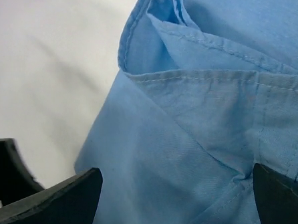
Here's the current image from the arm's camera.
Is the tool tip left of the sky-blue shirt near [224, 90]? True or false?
true
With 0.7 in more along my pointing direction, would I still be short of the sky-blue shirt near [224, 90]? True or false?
true
